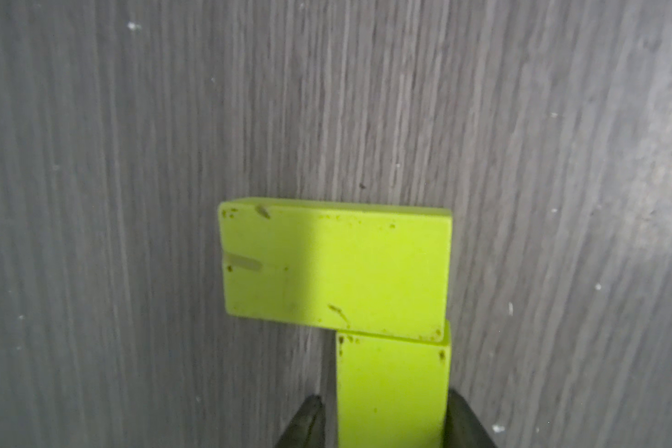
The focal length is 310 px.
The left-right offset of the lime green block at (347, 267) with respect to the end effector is 0.8 cm left.
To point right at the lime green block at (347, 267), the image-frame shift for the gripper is up.
